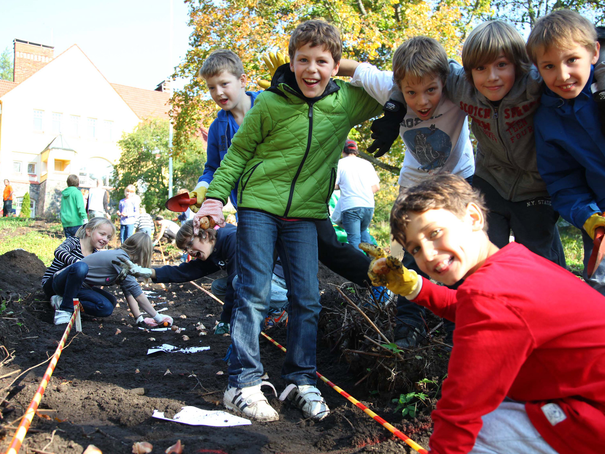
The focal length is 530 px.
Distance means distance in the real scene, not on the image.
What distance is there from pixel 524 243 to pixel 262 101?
64.2 inches

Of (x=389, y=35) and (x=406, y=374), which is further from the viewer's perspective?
(x=389, y=35)

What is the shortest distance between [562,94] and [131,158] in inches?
875

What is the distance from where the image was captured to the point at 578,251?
11030 mm

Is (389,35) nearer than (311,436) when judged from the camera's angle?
No

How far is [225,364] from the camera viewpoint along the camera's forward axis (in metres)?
3.60

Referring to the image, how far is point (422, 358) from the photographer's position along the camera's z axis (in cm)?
273

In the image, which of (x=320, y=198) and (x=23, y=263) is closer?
(x=320, y=198)

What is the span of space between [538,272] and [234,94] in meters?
2.51

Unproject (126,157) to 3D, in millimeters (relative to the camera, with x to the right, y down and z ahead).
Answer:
(-7496, -2990, 22808)

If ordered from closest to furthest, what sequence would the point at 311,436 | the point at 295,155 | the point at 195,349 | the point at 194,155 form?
1. the point at 311,436
2. the point at 295,155
3. the point at 195,349
4. the point at 194,155

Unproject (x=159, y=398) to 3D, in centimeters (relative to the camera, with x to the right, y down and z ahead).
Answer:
(-75, 91, 280)

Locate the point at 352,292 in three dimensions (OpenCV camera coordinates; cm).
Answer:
(38, 49, 399)

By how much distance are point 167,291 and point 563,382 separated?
6.89 meters

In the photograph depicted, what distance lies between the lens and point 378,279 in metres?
2.06

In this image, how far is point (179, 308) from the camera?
6213 mm

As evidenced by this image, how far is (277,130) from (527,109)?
1.29 m

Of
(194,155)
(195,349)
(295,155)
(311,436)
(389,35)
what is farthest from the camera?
(194,155)

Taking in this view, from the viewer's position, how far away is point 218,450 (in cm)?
207

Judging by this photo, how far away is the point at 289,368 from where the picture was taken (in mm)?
2821

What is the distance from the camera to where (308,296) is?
2.83 m

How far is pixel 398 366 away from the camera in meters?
2.75

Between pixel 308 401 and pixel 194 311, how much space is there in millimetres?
3681
